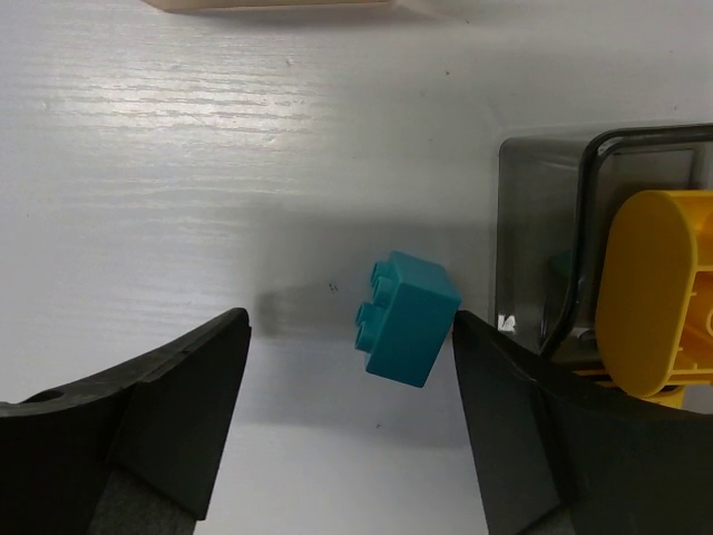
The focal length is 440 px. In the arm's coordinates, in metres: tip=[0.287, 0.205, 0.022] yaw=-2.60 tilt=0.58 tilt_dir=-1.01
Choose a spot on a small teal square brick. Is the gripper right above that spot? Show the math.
Small teal square brick: pixel (404, 323)
Going straight down, the gripper lands at: (350, 308)
Offset right in the image ≈ 0.017 m
Offset up in the image ≈ 0.007 m, ignoring height (the point only appears below the landing spot because of the viewpoint)
Image right, in the arm's axes = (cos(yaw), sin(yaw)) = (cos(-2.60), sin(-2.60)) = (-0.857, -0.516)
Image up, in the arm's axes = (-sin(yaw), cos(yaw)) = (0.516, -0.857)
Move = offset right * image right + offset up * image up = 0.017 * (-0.857, -0.516) + 0.007 * (0.516, -0.857) = (-0.011, -0.015) m
Target = tip + move = (0.287, 0.205) + (-0.011, -0.015) = (0.276, 0.190) m
Length of the move = sqrt((-0.011)^2 + (-0.015)^2) = 0.019 m
Lined up (within 0.02 m)? 0.019 < 0.02, so yes
